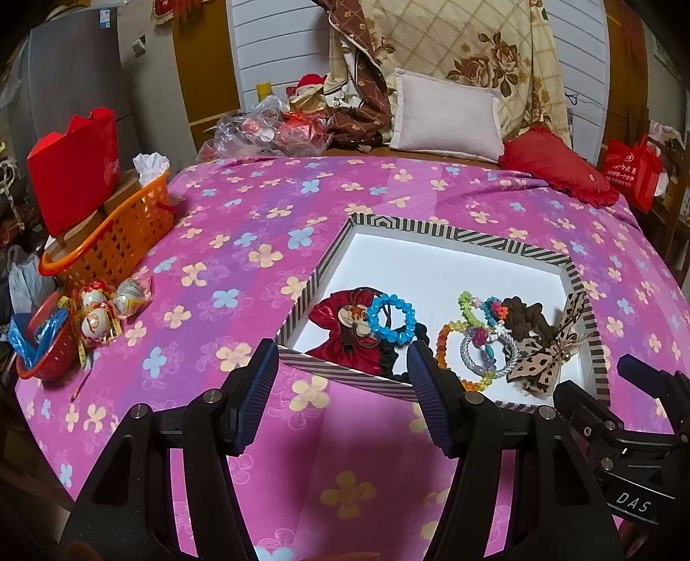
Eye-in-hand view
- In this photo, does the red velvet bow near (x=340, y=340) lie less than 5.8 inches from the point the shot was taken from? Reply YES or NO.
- NO.
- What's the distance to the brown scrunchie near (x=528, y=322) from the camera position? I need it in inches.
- It's roughly 9.0 inches from the lens.
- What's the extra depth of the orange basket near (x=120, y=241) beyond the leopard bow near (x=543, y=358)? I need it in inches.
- It's 5.9 inches farther away.
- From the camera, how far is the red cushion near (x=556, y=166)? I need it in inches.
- Around 21.0 inches.
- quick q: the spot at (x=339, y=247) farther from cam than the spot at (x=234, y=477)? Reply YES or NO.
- YES.
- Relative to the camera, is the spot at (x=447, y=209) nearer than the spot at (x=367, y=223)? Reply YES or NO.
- NO.
